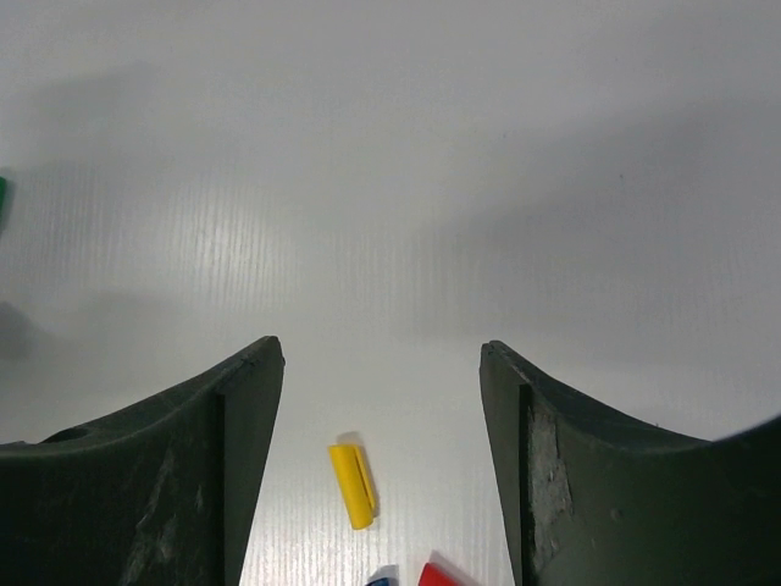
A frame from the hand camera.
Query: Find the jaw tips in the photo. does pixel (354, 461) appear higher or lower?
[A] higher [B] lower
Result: B
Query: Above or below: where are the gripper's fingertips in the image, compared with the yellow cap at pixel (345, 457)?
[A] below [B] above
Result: B
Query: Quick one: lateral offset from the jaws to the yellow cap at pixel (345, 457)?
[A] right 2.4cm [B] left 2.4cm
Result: B
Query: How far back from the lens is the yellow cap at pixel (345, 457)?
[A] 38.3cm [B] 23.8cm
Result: B
